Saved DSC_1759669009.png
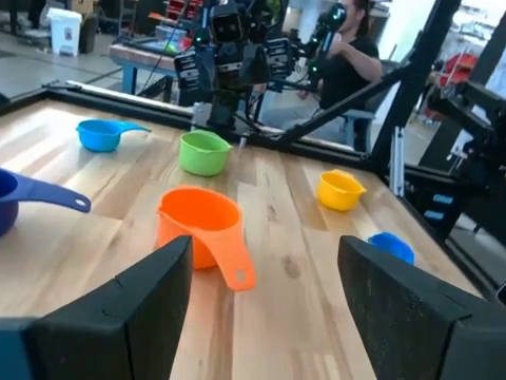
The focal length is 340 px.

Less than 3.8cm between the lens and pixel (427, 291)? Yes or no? no
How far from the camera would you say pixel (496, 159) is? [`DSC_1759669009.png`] 80.0cm
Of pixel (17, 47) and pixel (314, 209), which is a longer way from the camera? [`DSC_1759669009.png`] pixel (17, 47)
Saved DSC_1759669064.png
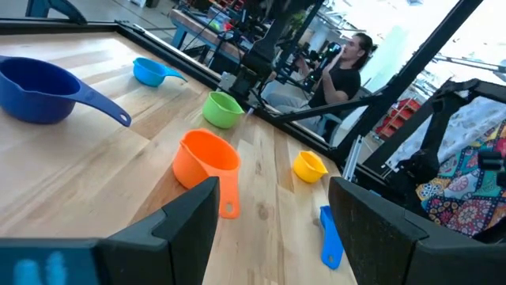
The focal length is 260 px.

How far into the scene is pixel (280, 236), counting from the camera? 36.7cm
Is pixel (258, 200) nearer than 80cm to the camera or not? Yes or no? yes
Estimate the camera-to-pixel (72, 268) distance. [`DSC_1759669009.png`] 30.3cm
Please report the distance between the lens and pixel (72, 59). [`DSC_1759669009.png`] 428.2cm
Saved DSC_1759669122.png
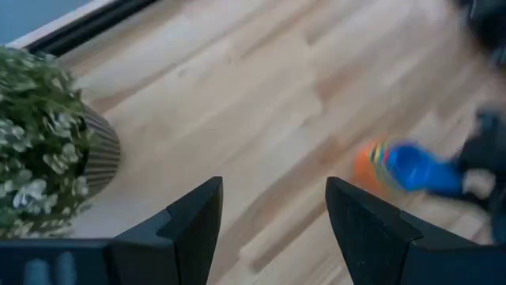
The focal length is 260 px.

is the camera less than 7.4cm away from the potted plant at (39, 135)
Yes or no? no
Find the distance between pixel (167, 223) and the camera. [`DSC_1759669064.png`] 6.5cm
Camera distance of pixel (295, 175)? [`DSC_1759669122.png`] 40.0cm
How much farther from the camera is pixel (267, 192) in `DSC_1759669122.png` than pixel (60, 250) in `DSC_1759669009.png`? 6.9cm
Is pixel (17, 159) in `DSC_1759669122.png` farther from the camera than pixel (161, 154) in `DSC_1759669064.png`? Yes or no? no
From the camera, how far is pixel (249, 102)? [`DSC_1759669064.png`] 74.8cm
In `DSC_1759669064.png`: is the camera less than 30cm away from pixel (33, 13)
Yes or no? no
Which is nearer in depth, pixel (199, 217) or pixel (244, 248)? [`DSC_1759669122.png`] pixel (199, 217)
